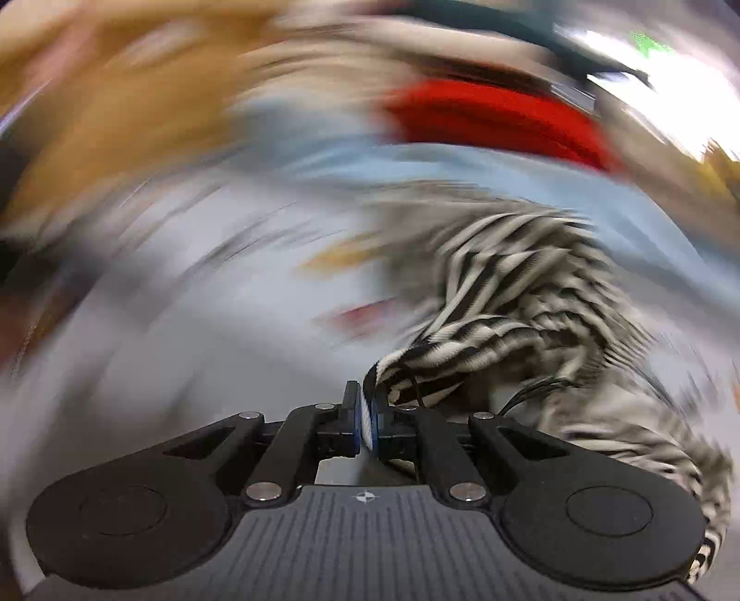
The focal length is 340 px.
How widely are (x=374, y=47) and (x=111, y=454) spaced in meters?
1.054

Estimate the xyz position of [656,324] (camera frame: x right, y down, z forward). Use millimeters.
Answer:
(443, 22, 391)

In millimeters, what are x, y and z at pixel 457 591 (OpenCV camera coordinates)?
(13, 38, 35)

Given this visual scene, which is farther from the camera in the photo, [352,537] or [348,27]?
[348,27]

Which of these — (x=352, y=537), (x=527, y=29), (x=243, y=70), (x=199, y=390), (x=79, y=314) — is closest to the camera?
(x=352, y=537)

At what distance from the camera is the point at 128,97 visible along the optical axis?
0.727 meters

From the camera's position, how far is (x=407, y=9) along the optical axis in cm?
75.4

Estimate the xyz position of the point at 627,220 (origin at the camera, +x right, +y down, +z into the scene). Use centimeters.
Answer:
(50.6, -17.0, 51.3)

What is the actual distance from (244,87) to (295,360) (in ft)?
3.775

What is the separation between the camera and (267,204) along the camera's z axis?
2.204 feet

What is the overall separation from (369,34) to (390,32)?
63 mm

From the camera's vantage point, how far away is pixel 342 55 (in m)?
0.809

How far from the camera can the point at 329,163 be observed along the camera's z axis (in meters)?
0.859

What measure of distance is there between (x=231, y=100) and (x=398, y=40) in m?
0.620

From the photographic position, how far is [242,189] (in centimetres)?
75.3

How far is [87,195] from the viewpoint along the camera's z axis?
778mm

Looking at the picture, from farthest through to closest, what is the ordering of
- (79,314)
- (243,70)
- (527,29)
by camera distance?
1. (243,70)
2. (527,29)
3. (79,314)

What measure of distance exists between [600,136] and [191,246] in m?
0.940

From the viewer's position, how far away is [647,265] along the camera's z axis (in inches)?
19.04

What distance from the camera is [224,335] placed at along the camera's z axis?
0.363 meters

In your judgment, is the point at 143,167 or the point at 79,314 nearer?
the point at 79,314

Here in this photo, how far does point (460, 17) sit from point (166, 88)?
0.904m

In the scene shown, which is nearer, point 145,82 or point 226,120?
point 145,82
